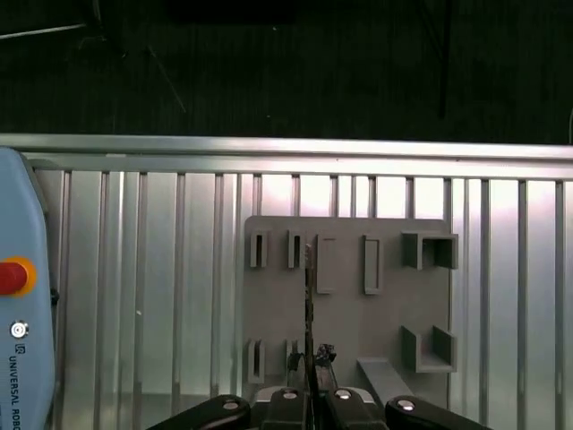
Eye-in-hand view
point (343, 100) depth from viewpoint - 45 inches
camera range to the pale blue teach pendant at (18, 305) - 13 inches
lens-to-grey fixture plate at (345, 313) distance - 14 inches
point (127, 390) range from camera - 14 inches
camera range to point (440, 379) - 14 inches
